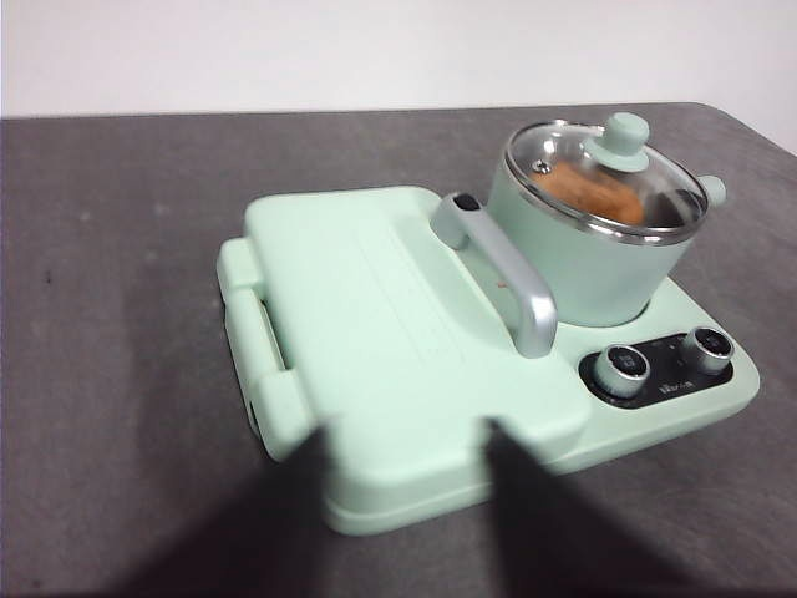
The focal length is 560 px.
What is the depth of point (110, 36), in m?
0.59
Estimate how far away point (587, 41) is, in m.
0.84
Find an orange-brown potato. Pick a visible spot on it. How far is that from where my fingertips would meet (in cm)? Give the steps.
Where the fingertips would meet: at (412, 435), depth: about 12.3 cm
Orange-brown potato: at (597, 192), depth: about 42.1 cm
Forward = object depth - fingertip depth = 42.1 - 12.3 = 29.8 cm
Right of the fingertips: about 14.0 cm
Down from the fingertips: about -10.9 cm
Total distance = sqrt(forward^2 + right^2 + down^2) = sqrt(29.8^2 + 14.0^2 + (-10.9)^2) = 34.7 cm
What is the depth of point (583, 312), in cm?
42.4
